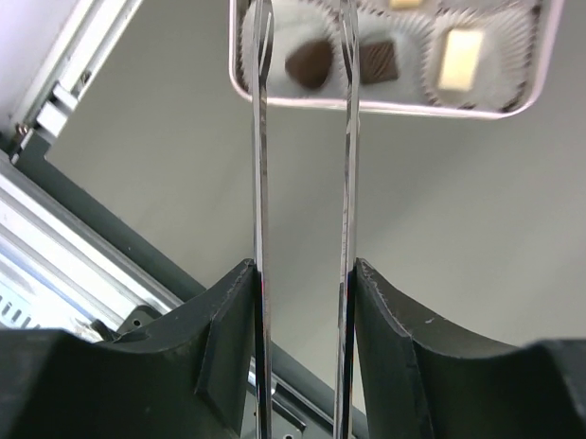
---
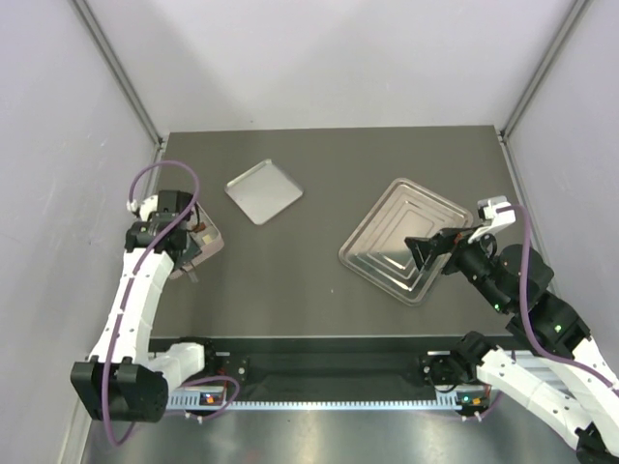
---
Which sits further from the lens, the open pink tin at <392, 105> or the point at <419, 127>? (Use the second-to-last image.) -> The point at <419, 127>
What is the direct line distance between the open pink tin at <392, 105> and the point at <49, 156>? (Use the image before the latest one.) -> 279 mm
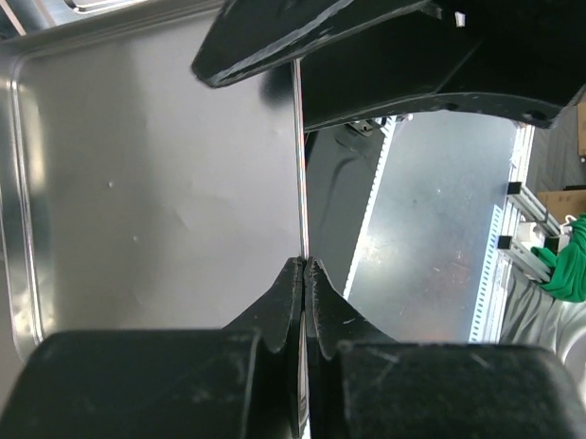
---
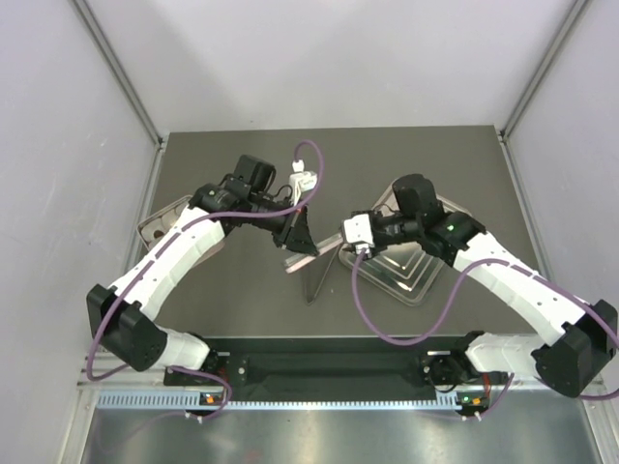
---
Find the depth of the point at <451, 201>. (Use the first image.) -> 286 mm
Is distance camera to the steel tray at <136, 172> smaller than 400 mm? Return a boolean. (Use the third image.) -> True
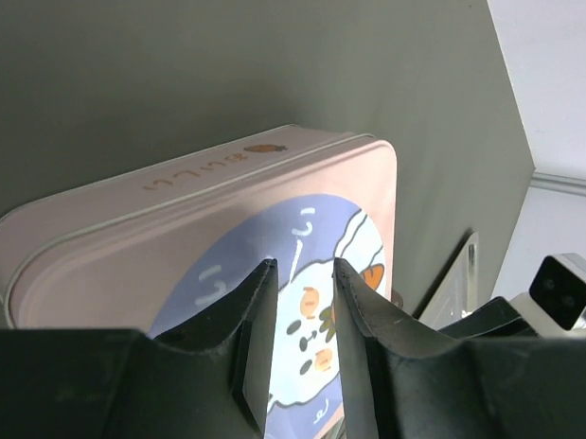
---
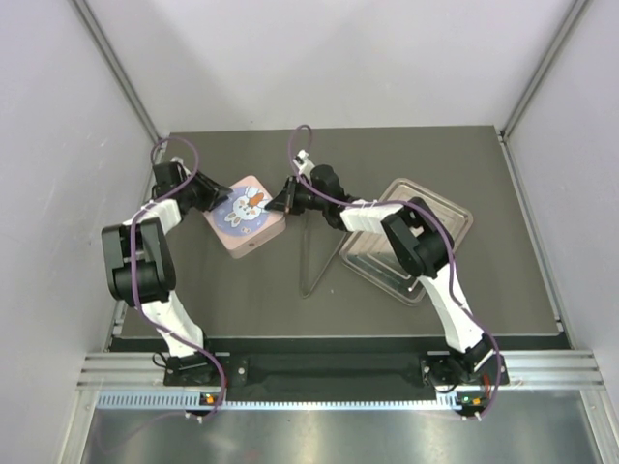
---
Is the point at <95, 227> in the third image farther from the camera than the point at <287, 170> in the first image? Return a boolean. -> False
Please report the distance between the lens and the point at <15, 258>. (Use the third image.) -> 208 mm
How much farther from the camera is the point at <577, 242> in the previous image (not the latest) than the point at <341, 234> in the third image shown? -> 310 mm
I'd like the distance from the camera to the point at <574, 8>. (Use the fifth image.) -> 379 mm
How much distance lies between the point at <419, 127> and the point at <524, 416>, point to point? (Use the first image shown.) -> 263 mm
